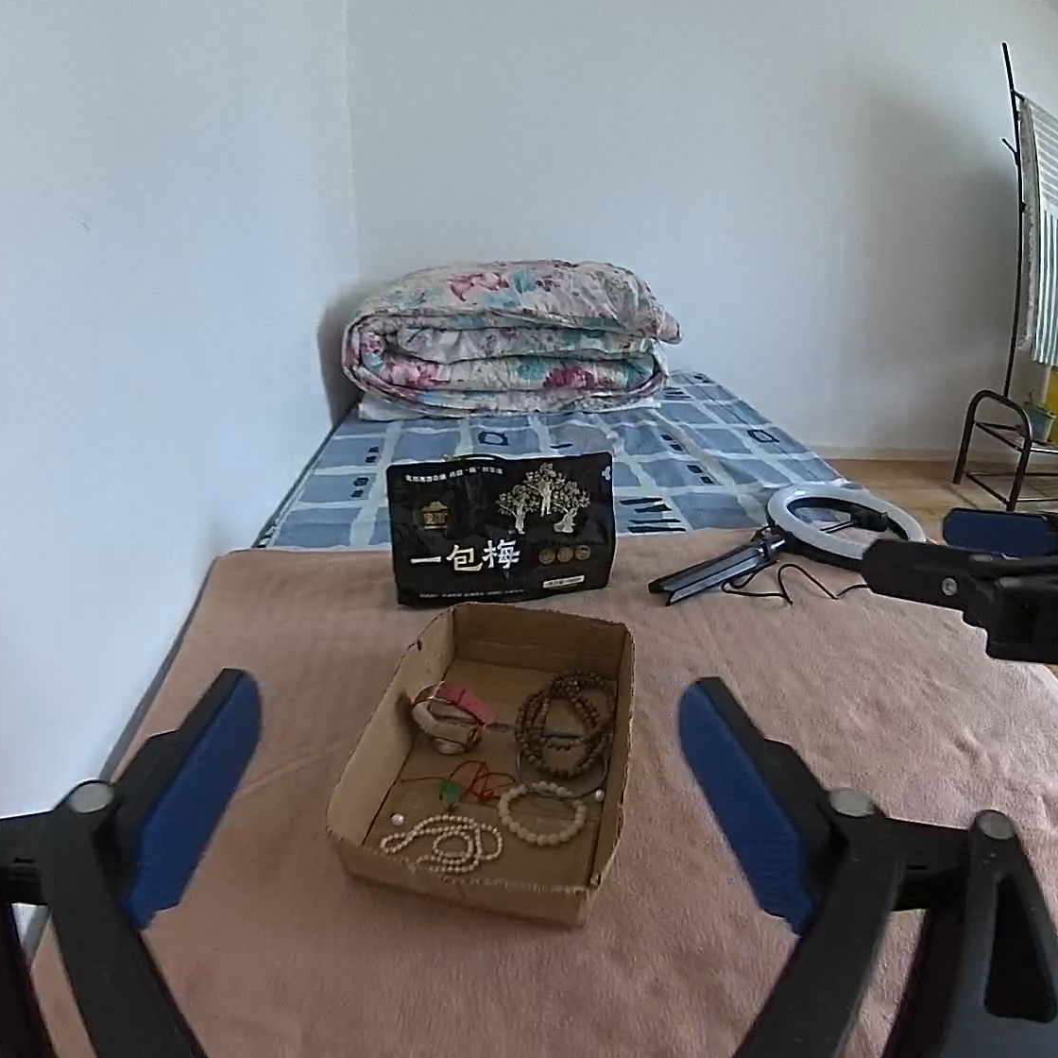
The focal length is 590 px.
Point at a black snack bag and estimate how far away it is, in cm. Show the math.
Location: (480, 528)
Opposite edges: (391, 534), (614, 520)
Size in pixels = sqrt((614 - 391)^2 + (534 - 520)^2) = 223 px
Physical size: about 23.3 cm
Distance = focal length * physical size / size in pixels = 590 * 23.3 / 223 = 61.6 cm
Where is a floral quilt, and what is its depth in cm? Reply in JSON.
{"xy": [496, 336], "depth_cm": 119.9}
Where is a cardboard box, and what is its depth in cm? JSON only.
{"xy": [501, 652], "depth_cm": 51.8}
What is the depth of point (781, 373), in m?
1.679
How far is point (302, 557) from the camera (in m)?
0.694
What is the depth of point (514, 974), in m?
0.265
